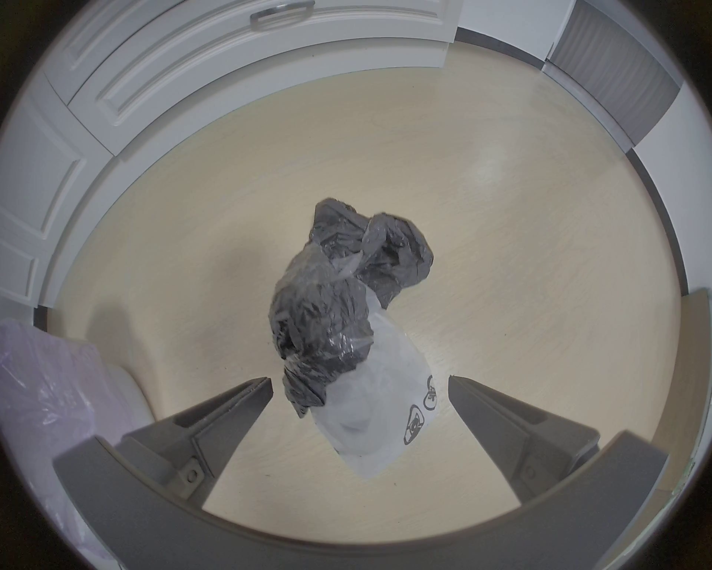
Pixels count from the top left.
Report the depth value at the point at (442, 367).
approx. 15.4 cm
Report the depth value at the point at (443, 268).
approx. 17.5 cm
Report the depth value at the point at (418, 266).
approx. 13.6 cm
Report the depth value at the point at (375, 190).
approx. 19.8 cm
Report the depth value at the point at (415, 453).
approx. 13.5 cm
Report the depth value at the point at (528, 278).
approx. 17.3 cm
